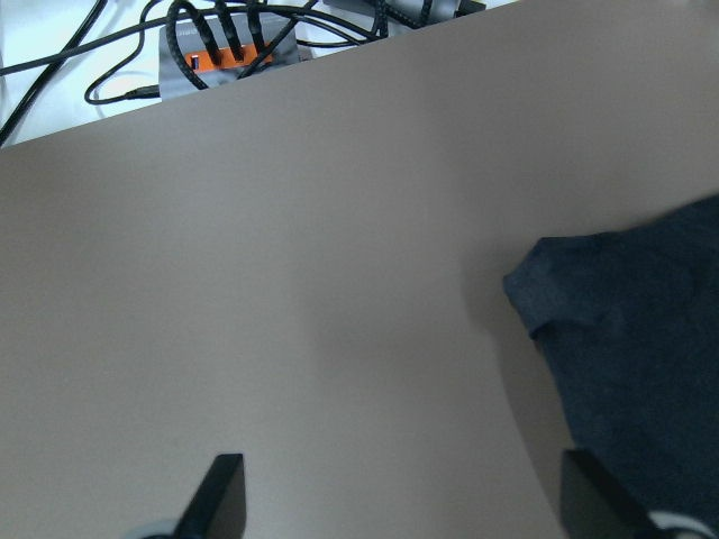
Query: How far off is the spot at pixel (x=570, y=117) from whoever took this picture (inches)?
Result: 11.8 in
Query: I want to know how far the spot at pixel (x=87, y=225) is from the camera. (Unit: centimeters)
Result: 29.8 cm
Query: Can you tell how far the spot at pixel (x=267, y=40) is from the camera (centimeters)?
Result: 35.7 cm
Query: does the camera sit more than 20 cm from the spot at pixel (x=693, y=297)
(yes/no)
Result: yes
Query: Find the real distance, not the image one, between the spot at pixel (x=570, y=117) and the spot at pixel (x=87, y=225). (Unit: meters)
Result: 0.283 m
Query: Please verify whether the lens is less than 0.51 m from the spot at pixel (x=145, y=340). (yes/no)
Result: yes
